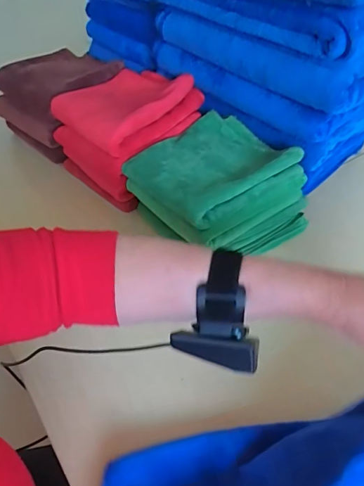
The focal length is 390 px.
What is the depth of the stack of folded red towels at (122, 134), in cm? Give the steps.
Edge pixels: (189, 75), (103, 197)
Real span: about 22.0 cm
Span in pixels = sqrt((189 - 103)^2 + (197 - 75)^2) = 149 px
Distance from the camera = focal length * real span / span in pixels = 390 * 22.0 / 149 = 57.6 cm
